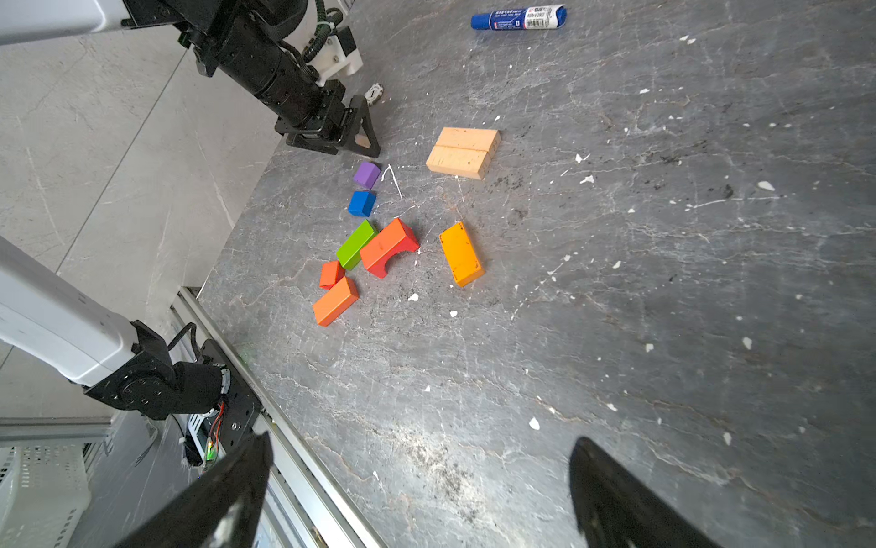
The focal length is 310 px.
With the photo rotated by two full turns, is the small red cube @ [333, 271] to the right or left of the yellow-orange block @ [466, 269]?
1) left
2) right
1
Turn this photo upside down. Is the gripper then to the left or right of the small red cube @ [333, 271]?
1) right
2) left
2
